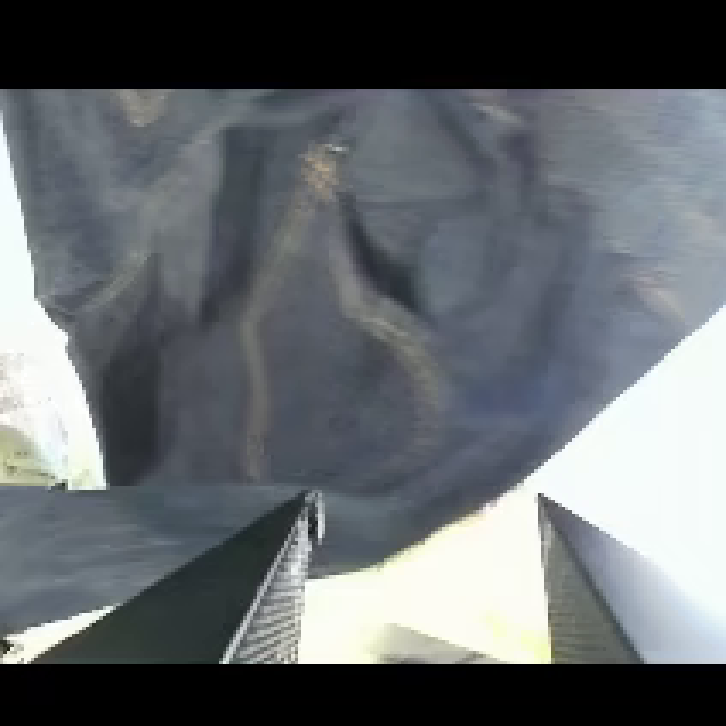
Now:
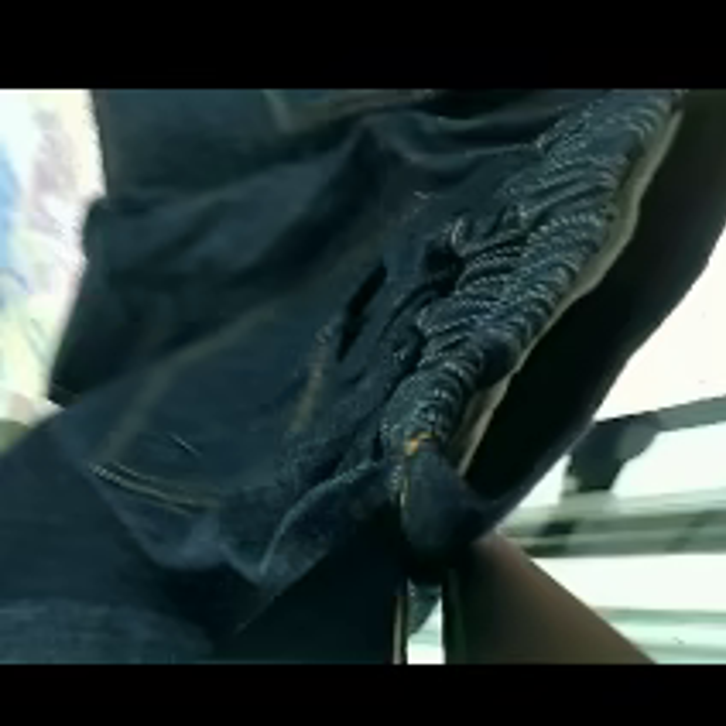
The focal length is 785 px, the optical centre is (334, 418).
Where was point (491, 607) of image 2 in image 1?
on the gripper
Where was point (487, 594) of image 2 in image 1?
on the gripper
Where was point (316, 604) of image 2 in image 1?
on the gripper
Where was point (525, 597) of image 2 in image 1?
on the gripper
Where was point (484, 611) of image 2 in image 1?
on the gripper
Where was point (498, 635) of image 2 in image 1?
on the gripper
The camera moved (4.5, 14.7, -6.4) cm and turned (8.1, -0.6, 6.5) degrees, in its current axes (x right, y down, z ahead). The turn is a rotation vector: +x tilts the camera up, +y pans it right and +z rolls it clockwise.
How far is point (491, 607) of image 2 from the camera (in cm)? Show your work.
Match in image 1: it moves with the camera, so can't triangulate
Estimated depth ≈ 11.3 cm
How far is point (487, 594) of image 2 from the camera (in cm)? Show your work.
Match in image 1: it moves with the camera, so can't triangulate
Estimated depth ≈ 11.7 cm
